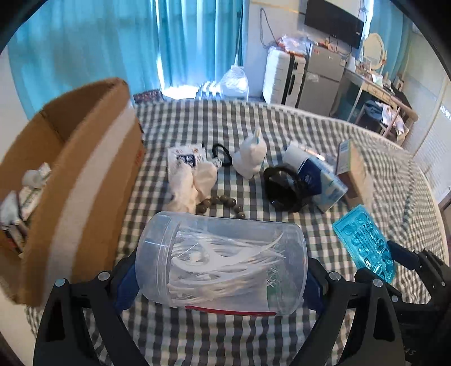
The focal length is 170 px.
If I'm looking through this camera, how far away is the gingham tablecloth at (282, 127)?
About 311 millimetres.
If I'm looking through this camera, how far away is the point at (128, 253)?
About 190 millimetres.
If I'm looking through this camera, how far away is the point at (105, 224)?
About 154 millimetres.
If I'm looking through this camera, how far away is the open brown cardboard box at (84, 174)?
About 120 millimetres.
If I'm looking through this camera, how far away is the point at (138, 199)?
About 231 millimetres.
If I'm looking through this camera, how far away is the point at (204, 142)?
About 286 millimetres.
